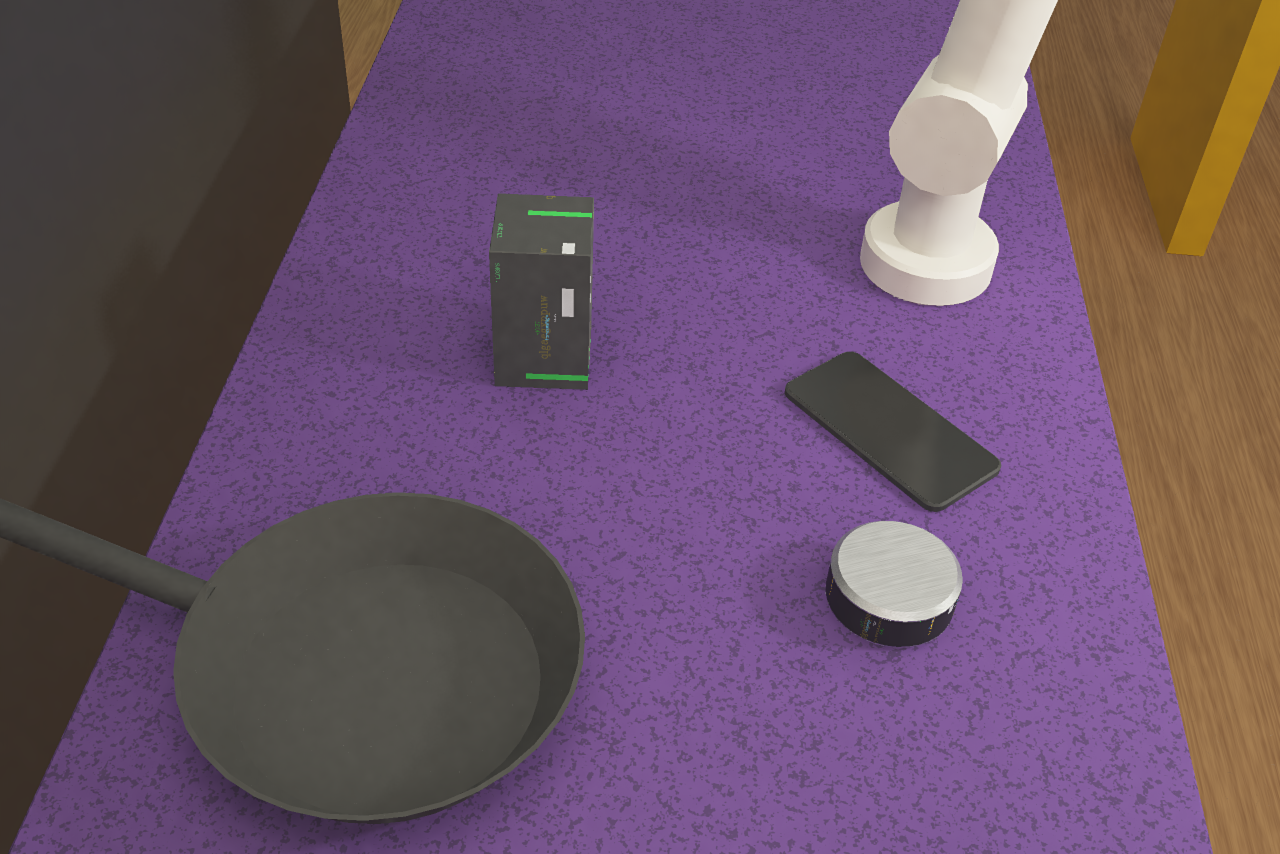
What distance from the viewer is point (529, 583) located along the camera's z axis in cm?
87.9

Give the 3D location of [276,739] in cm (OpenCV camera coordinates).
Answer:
(-21.4, 18.4, 81.1)

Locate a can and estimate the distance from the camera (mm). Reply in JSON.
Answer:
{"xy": [893, 584], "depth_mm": 877}

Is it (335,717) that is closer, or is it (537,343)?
(335,717)

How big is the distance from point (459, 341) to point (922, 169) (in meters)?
0.386

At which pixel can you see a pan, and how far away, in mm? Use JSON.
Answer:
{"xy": [360, 650], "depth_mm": 860}

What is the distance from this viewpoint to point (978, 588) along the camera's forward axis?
923 millimetres

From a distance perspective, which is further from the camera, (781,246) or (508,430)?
(781,246)

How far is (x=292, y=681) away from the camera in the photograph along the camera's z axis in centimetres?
84.1

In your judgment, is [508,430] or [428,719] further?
[508,430]

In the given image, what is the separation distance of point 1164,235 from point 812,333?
191.7 centimetres

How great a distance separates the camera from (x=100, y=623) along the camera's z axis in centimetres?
115.5

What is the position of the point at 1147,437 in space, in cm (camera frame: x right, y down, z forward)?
(87.0, 1.8, 235.7)

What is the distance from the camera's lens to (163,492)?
1.268 m

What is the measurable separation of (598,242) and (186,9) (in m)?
0.424

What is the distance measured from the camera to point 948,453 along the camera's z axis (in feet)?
3.294

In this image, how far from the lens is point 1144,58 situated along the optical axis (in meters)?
3.329

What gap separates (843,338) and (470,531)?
1.218ft

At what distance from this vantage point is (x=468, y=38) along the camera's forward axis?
1435mm
